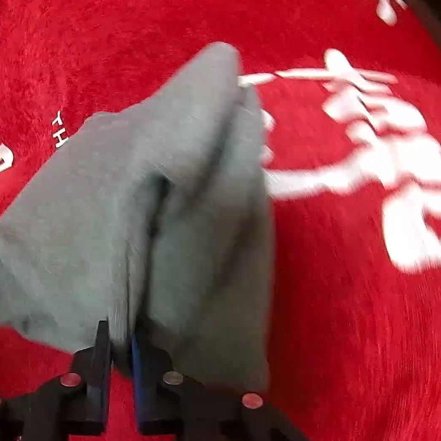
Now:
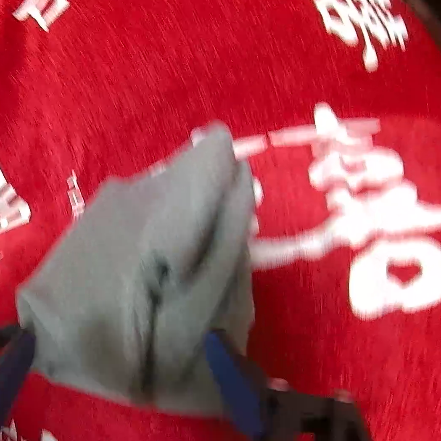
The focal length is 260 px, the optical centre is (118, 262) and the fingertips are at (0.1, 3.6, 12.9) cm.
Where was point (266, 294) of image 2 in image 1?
[285, 228]
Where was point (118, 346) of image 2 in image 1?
[103, 291]
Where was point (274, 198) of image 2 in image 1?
[287, 130]
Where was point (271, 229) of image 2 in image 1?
[286, 160]
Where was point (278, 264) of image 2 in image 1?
[298, 194]
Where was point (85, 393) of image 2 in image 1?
[66, 351]
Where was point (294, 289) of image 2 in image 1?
[319, 223]
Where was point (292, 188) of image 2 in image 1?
[307, 122]
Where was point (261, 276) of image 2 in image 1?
[279, 207]
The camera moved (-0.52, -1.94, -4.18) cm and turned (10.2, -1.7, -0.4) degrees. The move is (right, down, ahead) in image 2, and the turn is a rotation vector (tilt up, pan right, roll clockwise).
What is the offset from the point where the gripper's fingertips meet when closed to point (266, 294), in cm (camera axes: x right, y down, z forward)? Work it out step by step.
Same point in image 1: (285, 228)
Lens distortion: too large to triangulate
Estimated depth ≈ 18.2 cm
Right of the camera ≈ 11.8 cm
Down from the camera ≈ 2.6 cm
From the fingertips = (right, down, depth) − fingertips = (11.8, 2.6, 18.2) − (0.1, 3.6, 12.9) = (11.7, -1.0, 5.3) cm
Between the fingers? no
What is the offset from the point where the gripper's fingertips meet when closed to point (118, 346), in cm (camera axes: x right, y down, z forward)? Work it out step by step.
Same point in image 1: (103, 291)
Lens distortion: small
Corrected for the turn = (103, 291) rotated by (-10.2, 1.7, 0.4) degrees = (110, 339)
Parallax in x = 110 − 118 = -8 px, too small to triangulate
Estimated depth ≈ 19.0 cm
Right of the camera ≈ 0.0 cm
Down from the camera ≈ 6.4 cm
From the fingertips = (right, down, depth) − fingertips = (0.0, 6.4, 19.0) − (0.1, 3.6, 12.9) = (-0.1, 2.8, 6.1) cm
Between the fingers? no
